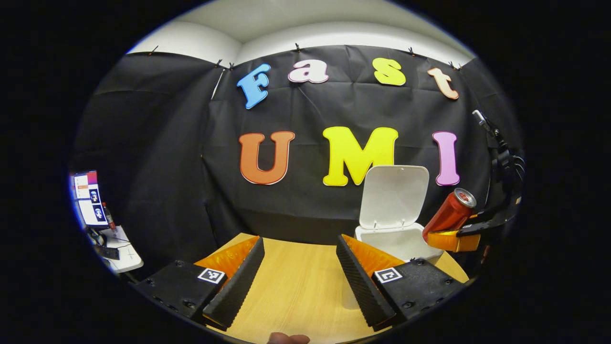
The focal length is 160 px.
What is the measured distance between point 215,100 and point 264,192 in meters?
0.762

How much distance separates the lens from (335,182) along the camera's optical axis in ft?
2.300

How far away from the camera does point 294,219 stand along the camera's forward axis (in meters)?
0.732

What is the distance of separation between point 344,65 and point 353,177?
77.1 cm

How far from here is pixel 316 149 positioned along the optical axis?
0.722 metres

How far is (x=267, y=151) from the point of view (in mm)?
766

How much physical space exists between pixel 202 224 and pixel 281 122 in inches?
32.01

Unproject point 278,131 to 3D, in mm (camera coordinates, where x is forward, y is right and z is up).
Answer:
(766, -141, 255)

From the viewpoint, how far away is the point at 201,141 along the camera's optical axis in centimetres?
74.3

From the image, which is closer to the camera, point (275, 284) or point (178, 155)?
point (275, 284)

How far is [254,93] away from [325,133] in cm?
53.9

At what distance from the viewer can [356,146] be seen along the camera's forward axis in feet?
2.226

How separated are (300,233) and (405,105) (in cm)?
96.2

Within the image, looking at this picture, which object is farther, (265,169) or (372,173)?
(265,169)

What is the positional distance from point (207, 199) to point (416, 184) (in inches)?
38.76

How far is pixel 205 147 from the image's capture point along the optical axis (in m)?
0.758

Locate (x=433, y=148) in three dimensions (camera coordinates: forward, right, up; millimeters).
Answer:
(571, 668, 150)

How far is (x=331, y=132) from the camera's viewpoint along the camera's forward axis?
70.2 centimetres

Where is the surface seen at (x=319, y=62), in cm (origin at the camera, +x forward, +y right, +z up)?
(71.0, 8.7, 78.9)

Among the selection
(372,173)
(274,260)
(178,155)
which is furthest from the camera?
(178,155)

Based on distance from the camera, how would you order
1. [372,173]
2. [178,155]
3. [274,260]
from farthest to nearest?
[178,155], [274,260], [372,173]

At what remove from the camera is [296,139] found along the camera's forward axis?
2.438 feet
